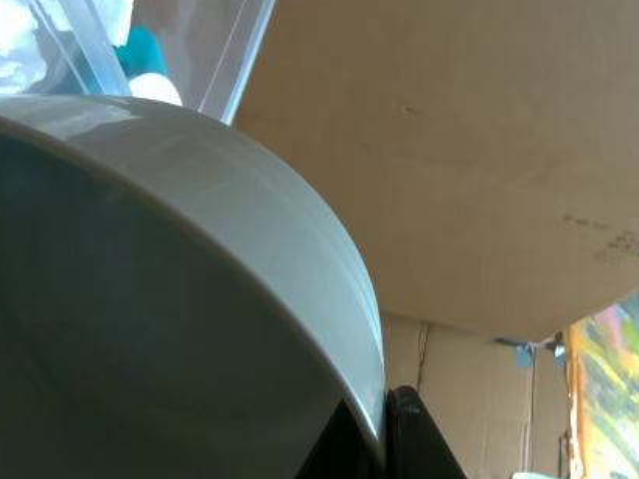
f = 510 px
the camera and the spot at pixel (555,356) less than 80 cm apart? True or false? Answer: false
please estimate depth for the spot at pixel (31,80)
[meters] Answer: 0.227
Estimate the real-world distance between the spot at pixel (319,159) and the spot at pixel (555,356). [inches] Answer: 40.4
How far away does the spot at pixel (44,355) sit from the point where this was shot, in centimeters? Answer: 14.0
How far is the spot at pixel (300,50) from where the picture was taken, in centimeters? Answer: 59.8
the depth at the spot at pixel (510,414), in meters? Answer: 1.316
